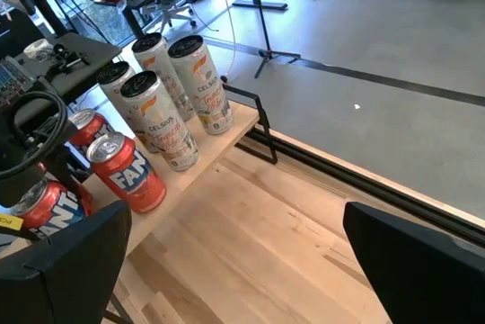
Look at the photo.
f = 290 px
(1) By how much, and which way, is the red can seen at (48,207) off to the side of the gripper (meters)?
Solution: 0.209m left
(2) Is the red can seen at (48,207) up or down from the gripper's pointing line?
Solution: down
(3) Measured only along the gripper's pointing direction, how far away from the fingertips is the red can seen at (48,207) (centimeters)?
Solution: 20.3cm
